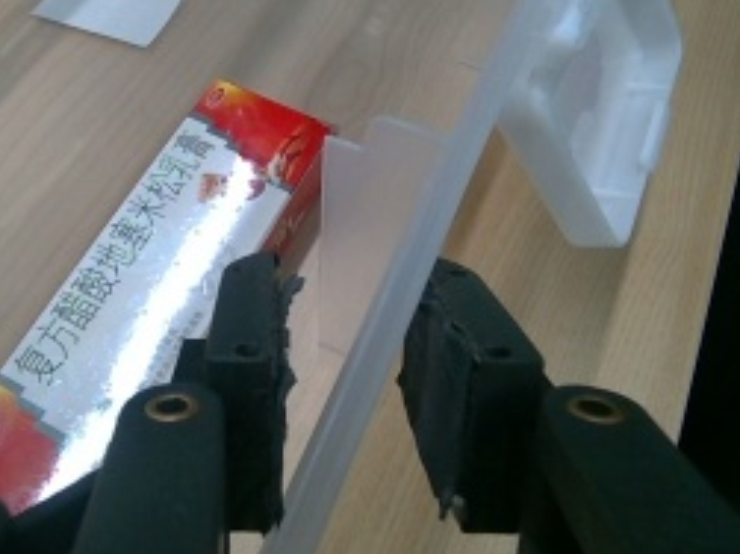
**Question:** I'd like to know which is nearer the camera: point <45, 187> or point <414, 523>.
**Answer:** Point <414, 523> is nearer the lens.

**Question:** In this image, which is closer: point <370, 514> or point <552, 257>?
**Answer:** Point <370, 514> is closer to the camera.

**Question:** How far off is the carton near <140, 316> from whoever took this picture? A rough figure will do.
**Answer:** Its depth is about 146 mm.

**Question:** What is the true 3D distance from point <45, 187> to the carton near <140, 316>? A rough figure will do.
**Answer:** My estimate is 76 mm.

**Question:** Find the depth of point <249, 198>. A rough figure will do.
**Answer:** The depth is 165 mm.

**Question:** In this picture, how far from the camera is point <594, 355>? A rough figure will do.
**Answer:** Maybe 188 mm.

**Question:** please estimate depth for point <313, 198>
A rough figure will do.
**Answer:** The depth is 178 mm.

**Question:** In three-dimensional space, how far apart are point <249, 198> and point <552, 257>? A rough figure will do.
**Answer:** Estimated: 95 mm.

